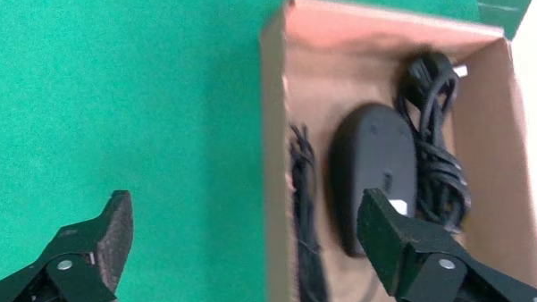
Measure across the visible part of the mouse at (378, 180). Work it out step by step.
Actual size: about 6.3 cm
Opposite edges: (326, 180), (415, 180)
Apparent size = 415 - 326 = 89 px
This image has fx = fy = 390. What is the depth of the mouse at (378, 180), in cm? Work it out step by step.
Depth = focal length * actual size / apparent size = 390 * 6.3 / 89 = 27.6 cm
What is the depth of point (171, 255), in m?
0.245
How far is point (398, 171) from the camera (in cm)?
27.3
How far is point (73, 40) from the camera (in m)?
0.247
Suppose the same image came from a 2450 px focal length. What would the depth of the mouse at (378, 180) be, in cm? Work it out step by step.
Depth = focal length * actual size / apparent size = 2450 * 6.3 / 89 = 173.4 cm
